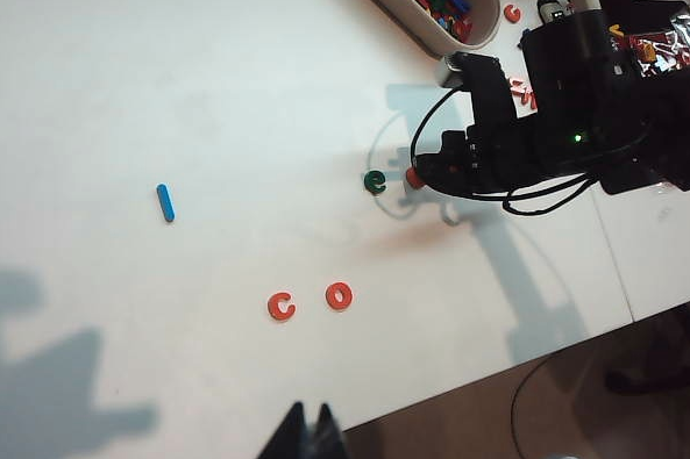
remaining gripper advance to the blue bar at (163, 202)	31.9 centimeters
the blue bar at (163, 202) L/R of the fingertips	left
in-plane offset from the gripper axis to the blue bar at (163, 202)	15.7 centimeters to the left, 12.5 centimeters down
